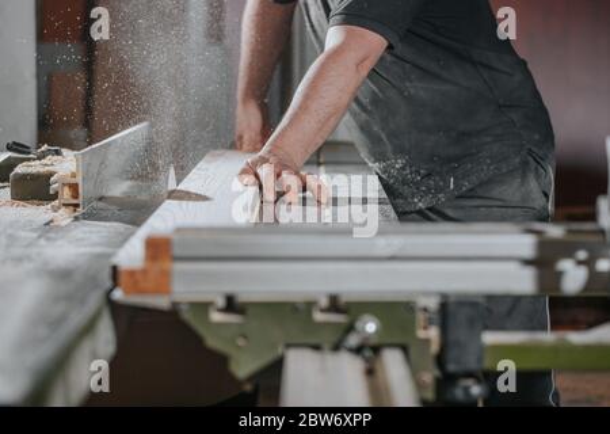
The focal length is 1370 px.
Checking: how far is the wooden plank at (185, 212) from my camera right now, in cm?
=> roughly 300.8 cm
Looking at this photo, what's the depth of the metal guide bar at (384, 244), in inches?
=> roughly 95.2 in
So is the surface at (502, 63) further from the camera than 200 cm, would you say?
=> yes
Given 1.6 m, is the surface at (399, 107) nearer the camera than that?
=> no
